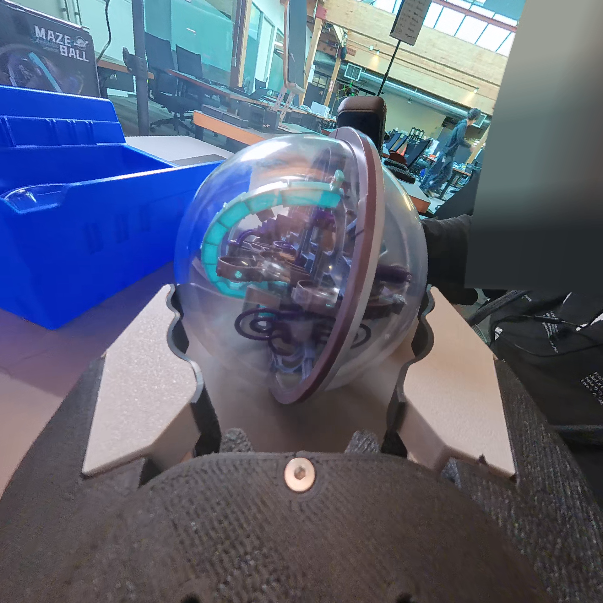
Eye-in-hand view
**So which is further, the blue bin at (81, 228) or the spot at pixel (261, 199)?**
That's the blue bin at (81, 228).

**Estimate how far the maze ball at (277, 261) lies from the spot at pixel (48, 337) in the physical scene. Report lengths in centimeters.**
18.5 cm or so.

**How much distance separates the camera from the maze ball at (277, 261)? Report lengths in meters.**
Its depth is about 0.106 m.

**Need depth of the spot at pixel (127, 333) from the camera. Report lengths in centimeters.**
The depth is 9.1 cm.

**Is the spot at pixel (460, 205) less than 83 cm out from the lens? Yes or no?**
No

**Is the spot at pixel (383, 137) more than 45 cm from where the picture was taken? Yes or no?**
No

